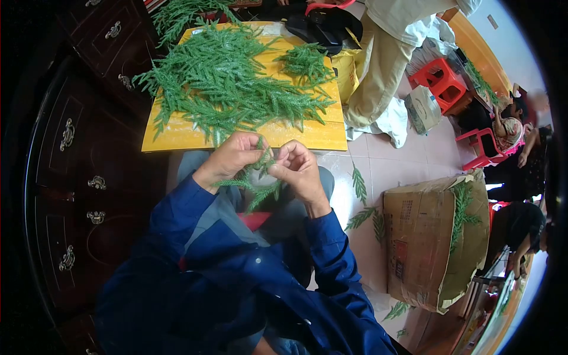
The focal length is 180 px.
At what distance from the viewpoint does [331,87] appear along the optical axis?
507 mm

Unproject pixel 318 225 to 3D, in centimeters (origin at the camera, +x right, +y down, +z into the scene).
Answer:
(7.7, 9.4, 35.7)

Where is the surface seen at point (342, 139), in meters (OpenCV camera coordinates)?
(0.174, -0.109, 0.479)

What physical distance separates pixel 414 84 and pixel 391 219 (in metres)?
1.296

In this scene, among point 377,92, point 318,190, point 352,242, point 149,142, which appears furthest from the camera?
point 352,242

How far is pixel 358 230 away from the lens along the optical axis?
0.959 metres

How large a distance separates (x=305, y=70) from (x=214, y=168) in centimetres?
38.4

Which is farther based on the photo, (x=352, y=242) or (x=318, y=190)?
(x=352, y=242)

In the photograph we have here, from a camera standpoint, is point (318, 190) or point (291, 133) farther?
point (291, 133)

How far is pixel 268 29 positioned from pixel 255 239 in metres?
0.751

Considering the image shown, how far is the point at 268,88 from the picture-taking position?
431mm

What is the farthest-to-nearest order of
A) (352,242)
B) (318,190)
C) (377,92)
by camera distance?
(352,242), (377,92), (318,190)

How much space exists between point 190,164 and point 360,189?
35.36 inches

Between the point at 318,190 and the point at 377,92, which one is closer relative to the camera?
the point at 318,190

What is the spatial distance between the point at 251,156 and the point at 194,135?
24.3cm

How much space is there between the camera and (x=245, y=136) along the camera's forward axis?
0.316m

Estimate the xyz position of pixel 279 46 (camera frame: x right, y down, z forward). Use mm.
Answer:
(-3, -470, 524)

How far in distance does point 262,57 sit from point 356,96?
0.624 metres

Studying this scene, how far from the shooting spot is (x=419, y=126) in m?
1.082

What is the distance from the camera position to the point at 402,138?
104.6 centimetres

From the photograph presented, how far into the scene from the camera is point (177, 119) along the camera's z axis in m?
0.447

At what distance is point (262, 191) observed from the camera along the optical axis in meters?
0.342

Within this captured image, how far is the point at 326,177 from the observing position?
19.58 inches
